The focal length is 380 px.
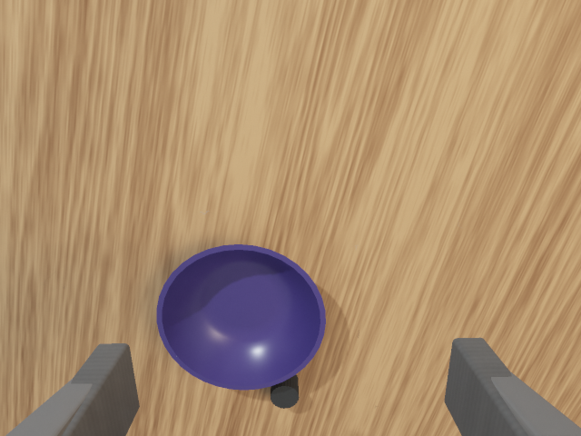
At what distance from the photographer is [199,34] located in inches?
7.28

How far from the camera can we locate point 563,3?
0.598ft

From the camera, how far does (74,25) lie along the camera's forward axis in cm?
18.3

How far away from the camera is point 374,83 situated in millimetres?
193

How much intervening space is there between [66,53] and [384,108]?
0.162 metres

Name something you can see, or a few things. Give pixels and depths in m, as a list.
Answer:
- bowl [241,317]: 0.232 m
- cap [285,393]: 0.237 m

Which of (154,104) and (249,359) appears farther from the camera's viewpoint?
(249,359)

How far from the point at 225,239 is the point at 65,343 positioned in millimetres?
128

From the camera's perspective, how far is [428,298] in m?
0.233

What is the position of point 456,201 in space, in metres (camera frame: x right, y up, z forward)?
(0.094, 0.010, 0.214)

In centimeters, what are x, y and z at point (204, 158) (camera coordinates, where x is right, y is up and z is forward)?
(-4.7, 3.2, 20.4)

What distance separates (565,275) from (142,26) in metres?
0.275

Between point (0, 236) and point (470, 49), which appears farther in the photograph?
point (0, 236)

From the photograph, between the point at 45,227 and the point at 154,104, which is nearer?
the point at 154,104

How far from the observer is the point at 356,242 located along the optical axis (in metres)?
0.221

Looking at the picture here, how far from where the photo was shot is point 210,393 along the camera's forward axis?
0.837ft

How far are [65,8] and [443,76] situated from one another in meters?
0.188

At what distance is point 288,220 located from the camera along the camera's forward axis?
0.709ft
